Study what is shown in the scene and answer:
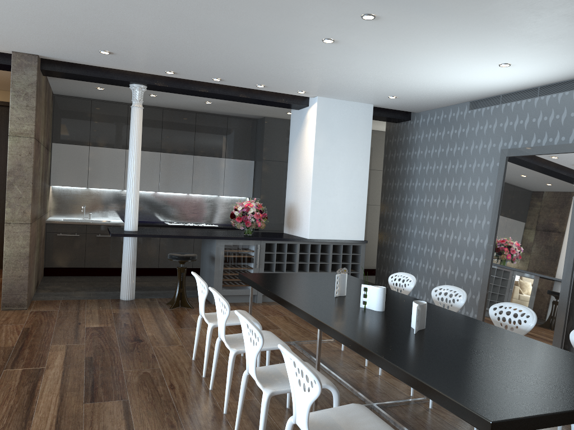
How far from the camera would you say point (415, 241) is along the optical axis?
308 inches

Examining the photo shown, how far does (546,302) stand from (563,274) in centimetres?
37

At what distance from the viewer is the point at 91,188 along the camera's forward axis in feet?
29.3

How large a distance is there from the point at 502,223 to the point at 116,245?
5.99 m

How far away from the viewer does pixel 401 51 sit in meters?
4.80

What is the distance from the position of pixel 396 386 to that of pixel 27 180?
4.67 m

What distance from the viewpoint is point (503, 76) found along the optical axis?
5.46 m

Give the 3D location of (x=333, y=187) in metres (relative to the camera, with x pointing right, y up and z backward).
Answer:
(0.68, 0.40, -7.32)

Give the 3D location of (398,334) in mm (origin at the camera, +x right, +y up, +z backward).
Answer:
(683, -731, -3036)

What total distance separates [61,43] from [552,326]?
236 inches

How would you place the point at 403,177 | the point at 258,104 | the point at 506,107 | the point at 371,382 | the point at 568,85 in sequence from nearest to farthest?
the point at 371,382
the point at 568,85
the point at 506,107
the point at 258,104
the point at 403,177

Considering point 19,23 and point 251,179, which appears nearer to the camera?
point 19,23

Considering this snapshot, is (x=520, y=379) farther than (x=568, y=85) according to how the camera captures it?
No

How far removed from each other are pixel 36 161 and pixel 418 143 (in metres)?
5.48

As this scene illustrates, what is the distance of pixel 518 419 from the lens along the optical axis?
1920mm

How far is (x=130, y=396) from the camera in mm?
3639

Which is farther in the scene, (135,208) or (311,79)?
(135,208)

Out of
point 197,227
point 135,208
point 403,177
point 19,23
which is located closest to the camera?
point 19,23

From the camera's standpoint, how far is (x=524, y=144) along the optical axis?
5.95m

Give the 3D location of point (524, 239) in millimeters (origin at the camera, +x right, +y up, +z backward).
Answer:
(2744, -288, -5747)

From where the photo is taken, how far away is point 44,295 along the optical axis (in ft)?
22.0

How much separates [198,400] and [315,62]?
11.8 ft

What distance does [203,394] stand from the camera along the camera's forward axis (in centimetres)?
375
